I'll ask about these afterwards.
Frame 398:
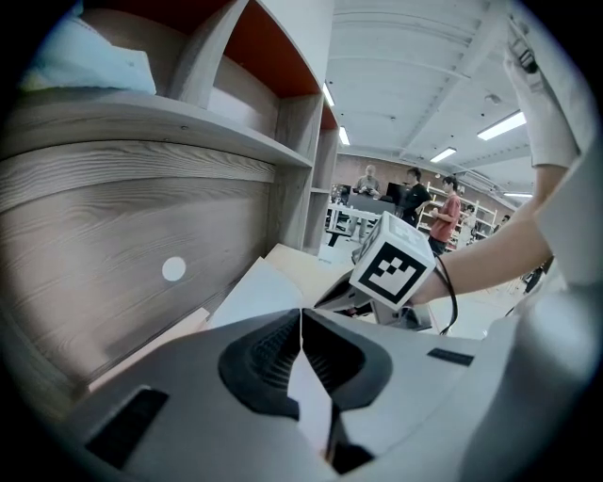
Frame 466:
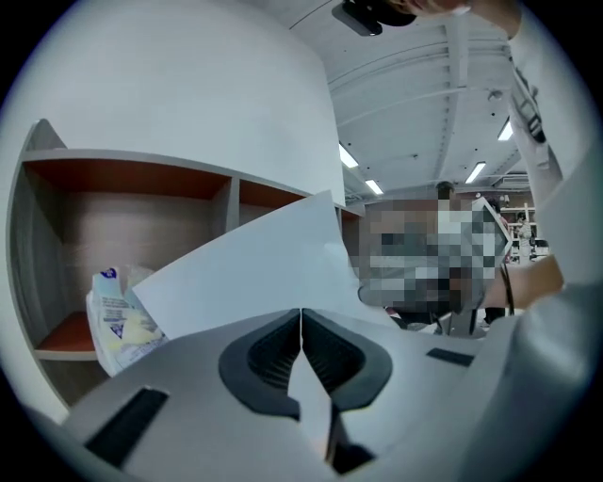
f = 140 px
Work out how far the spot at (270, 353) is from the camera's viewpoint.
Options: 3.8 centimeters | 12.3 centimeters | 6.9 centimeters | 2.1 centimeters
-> 6.9 centimeters
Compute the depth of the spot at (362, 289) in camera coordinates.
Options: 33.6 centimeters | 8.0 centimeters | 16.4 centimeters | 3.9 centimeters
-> 16.4 centimeters
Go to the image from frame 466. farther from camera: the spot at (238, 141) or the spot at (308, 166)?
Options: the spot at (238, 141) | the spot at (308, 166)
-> the spot at (308, 166)
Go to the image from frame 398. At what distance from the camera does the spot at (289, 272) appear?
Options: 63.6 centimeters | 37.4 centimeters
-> 37.4 centimeters
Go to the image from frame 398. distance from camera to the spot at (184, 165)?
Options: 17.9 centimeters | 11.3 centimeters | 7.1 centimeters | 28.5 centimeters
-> 17.9 centimeters
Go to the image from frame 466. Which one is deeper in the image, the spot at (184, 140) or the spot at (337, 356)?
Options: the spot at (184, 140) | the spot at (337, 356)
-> the spot at (184, 140)
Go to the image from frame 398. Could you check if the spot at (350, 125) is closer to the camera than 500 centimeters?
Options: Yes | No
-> Yes
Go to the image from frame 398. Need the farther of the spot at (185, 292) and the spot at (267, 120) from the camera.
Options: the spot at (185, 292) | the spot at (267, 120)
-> the spot at (267, 120)
